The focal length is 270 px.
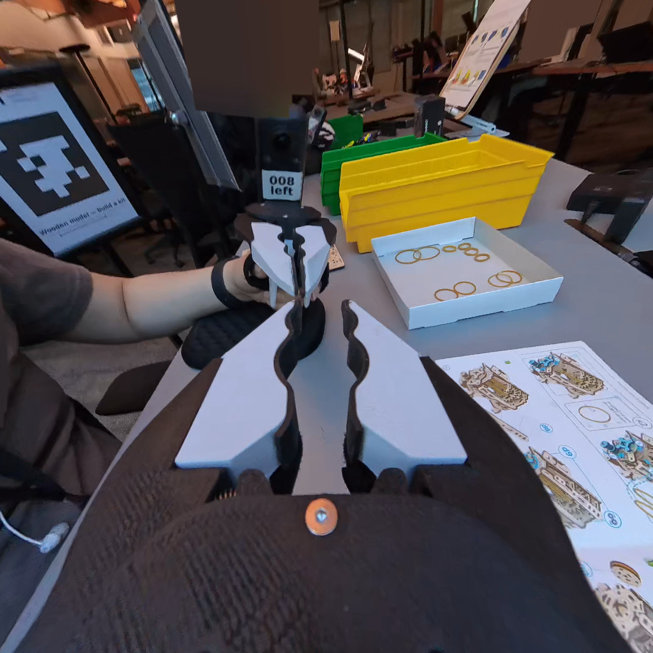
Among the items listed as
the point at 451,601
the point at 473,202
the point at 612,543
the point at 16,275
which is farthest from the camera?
the point at 473,202

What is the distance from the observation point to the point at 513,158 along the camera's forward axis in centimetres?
45.1

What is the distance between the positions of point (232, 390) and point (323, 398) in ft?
0.66

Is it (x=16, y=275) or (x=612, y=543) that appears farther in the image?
(x=16, y=275)

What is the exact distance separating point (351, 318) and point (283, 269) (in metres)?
0.08

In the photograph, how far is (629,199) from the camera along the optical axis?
337mm

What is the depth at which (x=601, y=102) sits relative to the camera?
11.505 feet

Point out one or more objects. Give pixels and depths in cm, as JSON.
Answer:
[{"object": "green bin", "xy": [331, 173], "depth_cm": 58.8}, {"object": "open instruction booklet", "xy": [551, 424], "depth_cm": 21.6}]

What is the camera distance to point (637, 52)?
1482 mm

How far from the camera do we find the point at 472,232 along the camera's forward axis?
1.456ft

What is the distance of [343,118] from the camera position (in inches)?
47.81

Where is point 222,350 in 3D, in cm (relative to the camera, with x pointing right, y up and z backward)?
(-12.3, -2.8, -32.5)

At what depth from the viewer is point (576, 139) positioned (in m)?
2.99

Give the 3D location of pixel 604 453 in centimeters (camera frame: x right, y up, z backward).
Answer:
(19.7, -9.0, -19.4)

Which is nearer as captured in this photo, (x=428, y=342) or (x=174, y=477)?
(x=174, y=477)

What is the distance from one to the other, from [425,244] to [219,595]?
0.48 metres

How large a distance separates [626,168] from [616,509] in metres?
3.39

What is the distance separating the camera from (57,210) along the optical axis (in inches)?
22.92
